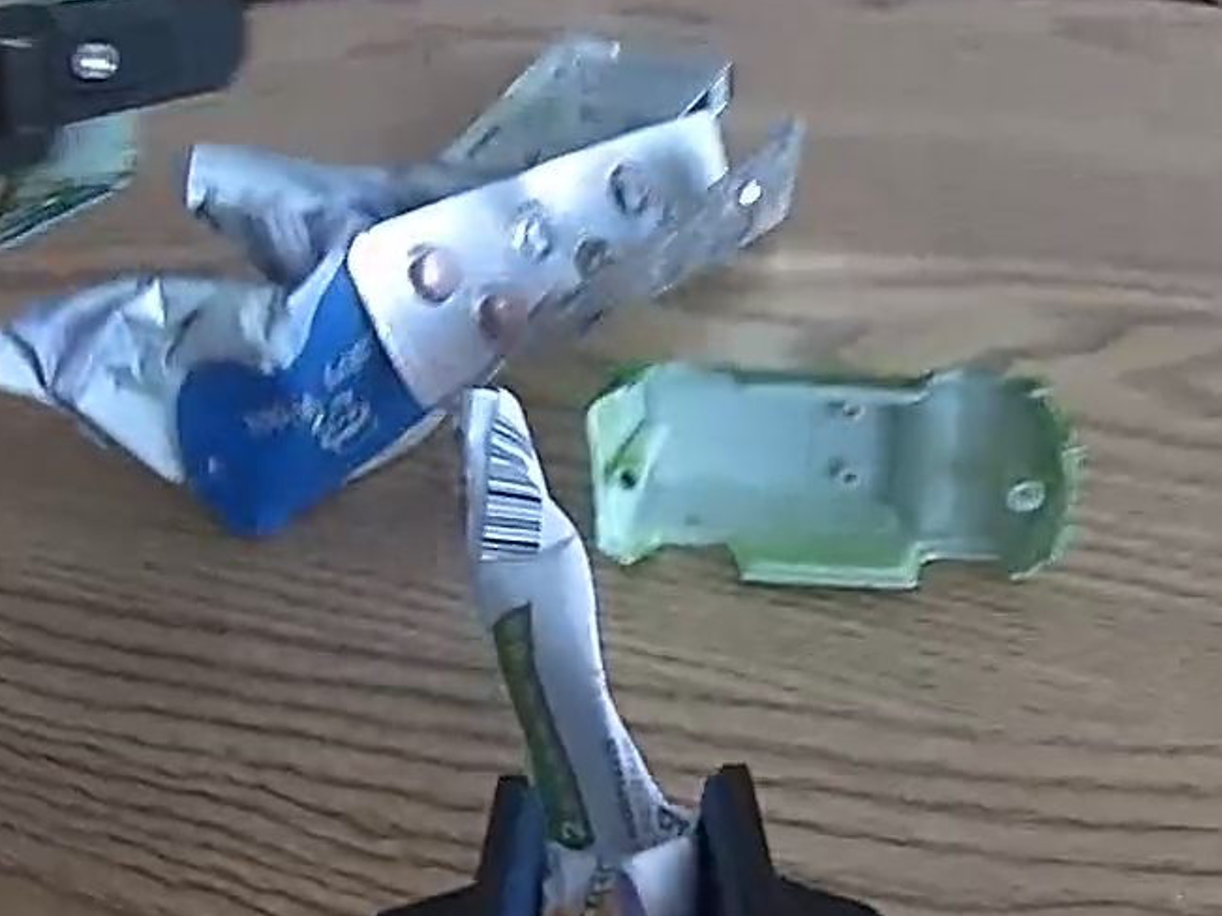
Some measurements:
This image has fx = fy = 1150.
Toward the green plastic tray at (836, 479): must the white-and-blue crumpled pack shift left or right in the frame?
right
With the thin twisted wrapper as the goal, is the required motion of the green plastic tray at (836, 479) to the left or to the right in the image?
left
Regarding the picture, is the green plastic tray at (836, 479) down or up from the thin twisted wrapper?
up
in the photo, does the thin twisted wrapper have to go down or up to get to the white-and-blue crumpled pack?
up
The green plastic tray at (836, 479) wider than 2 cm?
yes
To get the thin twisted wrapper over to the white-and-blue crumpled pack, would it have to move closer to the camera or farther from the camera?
farther
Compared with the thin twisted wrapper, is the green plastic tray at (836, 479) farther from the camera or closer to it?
farther
